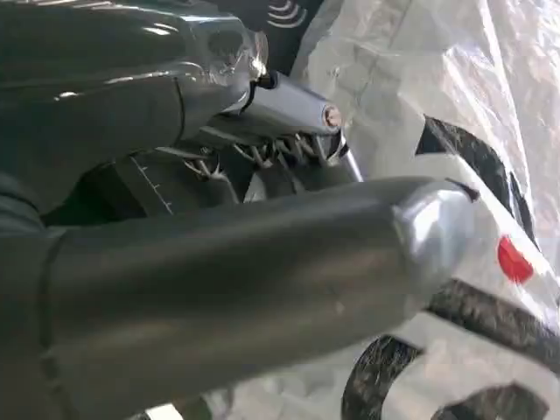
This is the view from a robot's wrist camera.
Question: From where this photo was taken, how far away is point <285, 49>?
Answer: 9.1 in

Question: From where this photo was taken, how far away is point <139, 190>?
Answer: 6.7 in

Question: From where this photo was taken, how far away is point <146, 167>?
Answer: 6.8 in

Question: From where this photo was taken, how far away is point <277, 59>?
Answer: 8.9 in

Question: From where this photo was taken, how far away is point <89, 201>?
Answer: 7.0 in

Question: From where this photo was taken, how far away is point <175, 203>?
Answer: 6.9 in

